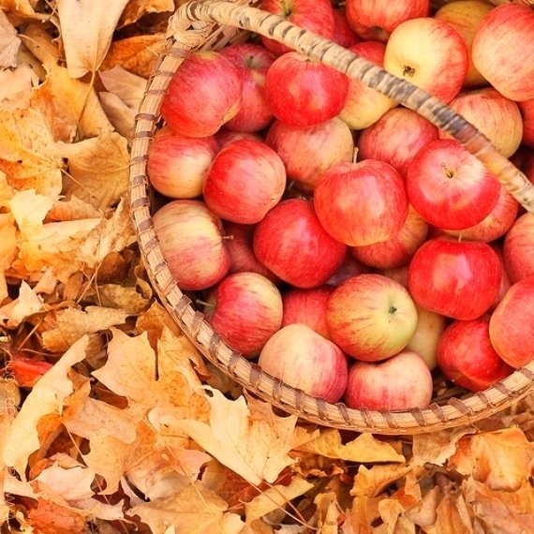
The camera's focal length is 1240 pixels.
true width of the apple at (451,185) = 69mm
the red apple at (361,202) est. width = 70mm
